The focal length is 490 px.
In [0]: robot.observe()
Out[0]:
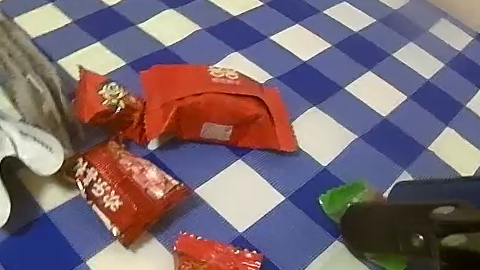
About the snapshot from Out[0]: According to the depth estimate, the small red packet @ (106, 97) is 20.7 centimeters from the camera.
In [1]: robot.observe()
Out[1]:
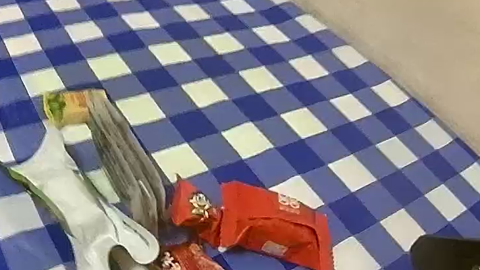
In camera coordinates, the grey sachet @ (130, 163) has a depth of 25.3 centimeters.
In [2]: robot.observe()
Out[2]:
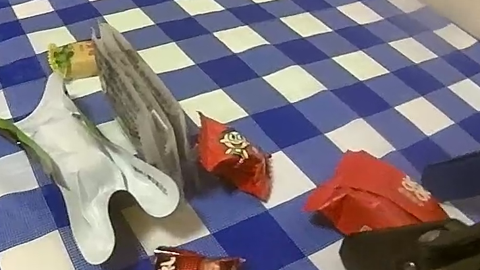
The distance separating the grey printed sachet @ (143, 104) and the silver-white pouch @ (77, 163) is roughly 3.5 centimeters.
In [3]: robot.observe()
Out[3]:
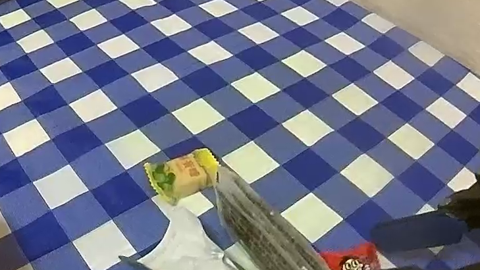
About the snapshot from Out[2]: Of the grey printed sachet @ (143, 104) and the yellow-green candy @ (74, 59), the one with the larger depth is the yellow-green candy.
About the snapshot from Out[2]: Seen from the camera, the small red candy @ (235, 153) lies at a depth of 19.8 centimeters.
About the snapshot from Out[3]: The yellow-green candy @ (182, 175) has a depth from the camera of 29.7 centimeters.
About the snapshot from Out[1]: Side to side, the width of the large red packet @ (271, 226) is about 3.5 centimeters.
